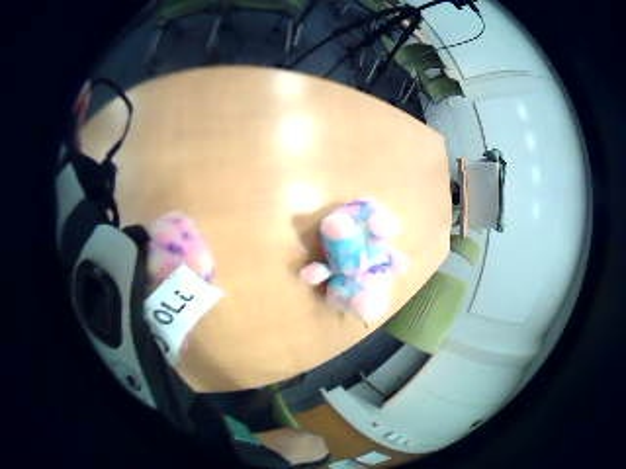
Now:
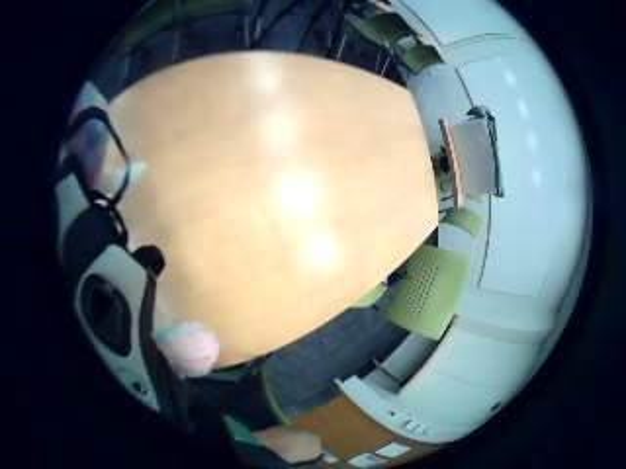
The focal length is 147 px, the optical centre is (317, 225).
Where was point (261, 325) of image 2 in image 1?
[331, 341]
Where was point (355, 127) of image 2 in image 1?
[414, 186]
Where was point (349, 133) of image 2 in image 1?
[410, 191]
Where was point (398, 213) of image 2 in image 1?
[425, 250]
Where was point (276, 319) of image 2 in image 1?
[343, 335]
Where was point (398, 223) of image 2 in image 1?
[423, 257]
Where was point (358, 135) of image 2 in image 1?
[415, 192]
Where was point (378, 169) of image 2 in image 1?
[420, 217]
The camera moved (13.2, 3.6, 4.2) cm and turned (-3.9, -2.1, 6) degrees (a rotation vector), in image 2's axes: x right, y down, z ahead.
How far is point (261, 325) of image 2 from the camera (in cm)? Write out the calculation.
In image 1: (331, 341)
Lens distortion: too large to triangulate
Depth by eye ≈ 17.7 cm
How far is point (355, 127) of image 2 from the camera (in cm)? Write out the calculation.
In image 1: (414, 186)
Lens distortion: too large to triangulate
Depth by eye ≈ 19.8 cm
